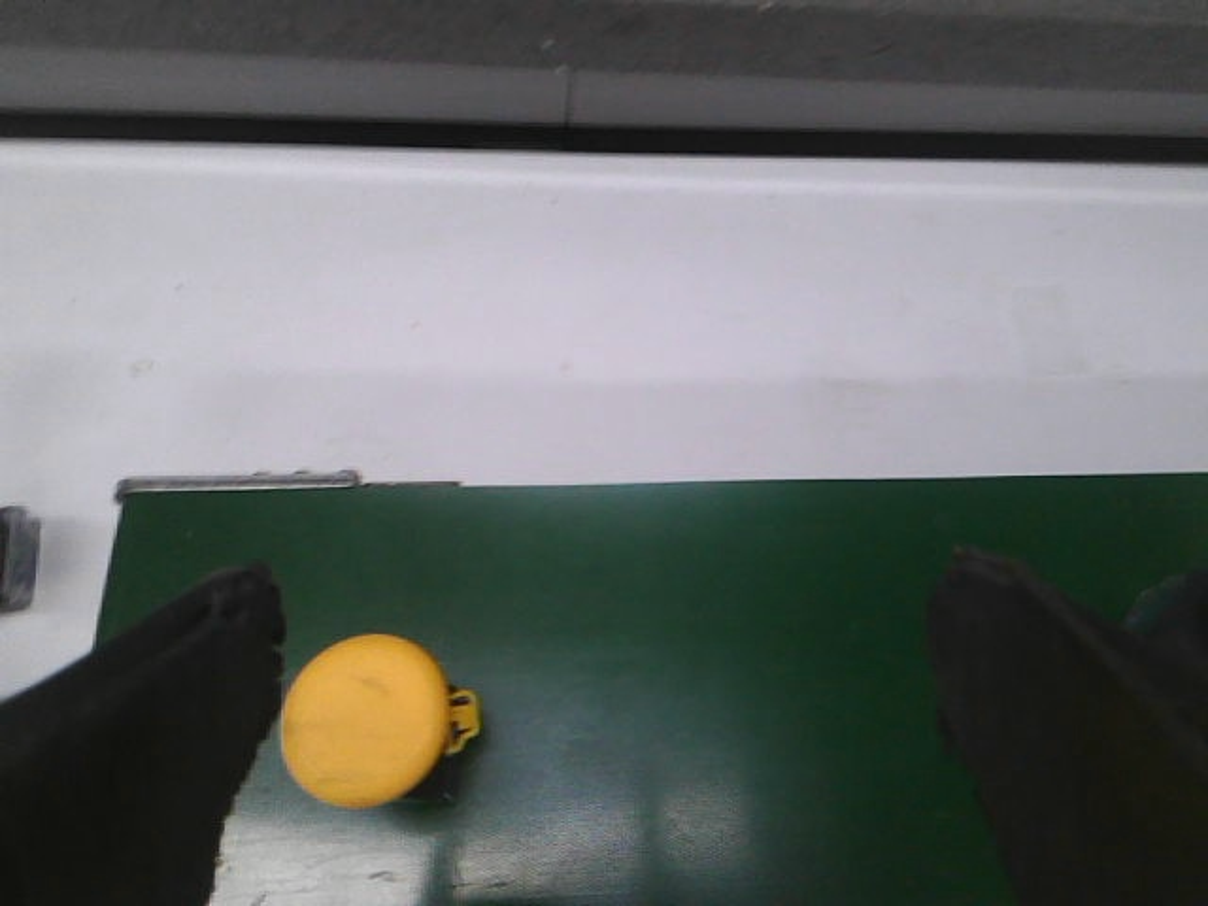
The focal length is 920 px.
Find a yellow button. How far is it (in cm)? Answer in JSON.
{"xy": [367, 706], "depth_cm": 22.1}
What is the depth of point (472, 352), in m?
0.406
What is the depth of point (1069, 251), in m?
0.452
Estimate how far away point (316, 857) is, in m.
0.262
